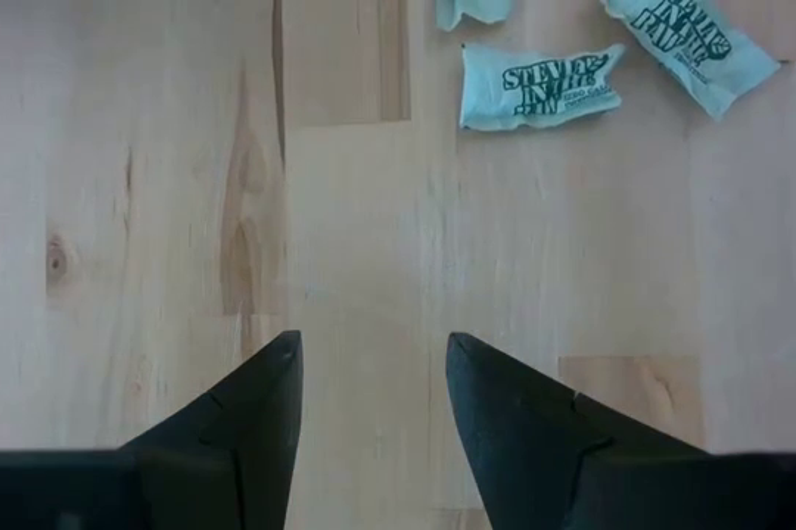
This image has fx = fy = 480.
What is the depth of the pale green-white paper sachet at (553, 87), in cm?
14.3
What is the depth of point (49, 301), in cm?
16.9
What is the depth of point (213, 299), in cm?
16.3
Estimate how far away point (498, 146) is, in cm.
15.7
